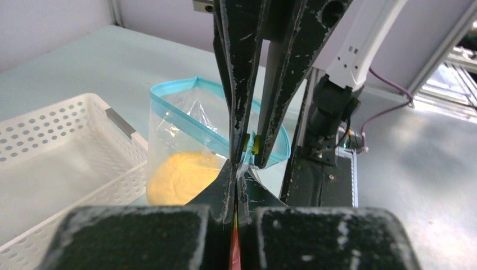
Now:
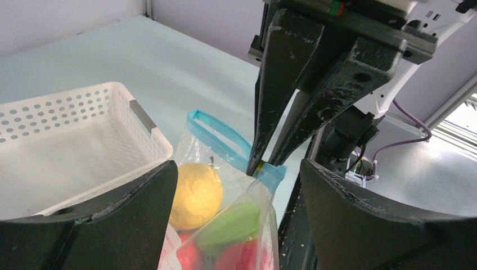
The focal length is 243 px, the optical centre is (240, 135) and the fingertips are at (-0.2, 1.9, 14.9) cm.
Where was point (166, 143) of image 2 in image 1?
[146, 145]
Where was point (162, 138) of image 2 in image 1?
[143, 142]
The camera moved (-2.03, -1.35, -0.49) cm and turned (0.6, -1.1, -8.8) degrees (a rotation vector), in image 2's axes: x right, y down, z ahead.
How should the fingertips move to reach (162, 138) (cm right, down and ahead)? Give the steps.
In image 1: (143, 142)
Lens distortion: small
Without the rotation = (143, 142) rotated by (-0.6, 1.1, 8.8) degrees = (148, 130)
Shift in x = 148 - 162 = -14 px
Pixels from centre = 148 - 240 = -92 px
Depth = (focal length · move right - pixels from centre · move ahead) / shift = (243 · (-2.03) - (-92) · (-0.49)) / (-14) = (-493.29 - 45.08) / (-14) = -538.37 / (-14) = 38.5 cm
Right of the camera = (x - centre x) · depth / focal length = (162 - 240) · 38.5 / 243 = -12.4 cm
Down from the camera = (y - centre y) · depth / focal length = (138 - 135) · 38.5 / 243 = 0.5 cm
Offset = (right, down, depth) - fingertips = (-12.4, 0.5, 38.5) - (-0.2, 1.9, 14.9) = (-12.2, -1.4, 23.6) cm
Between the fingers? no
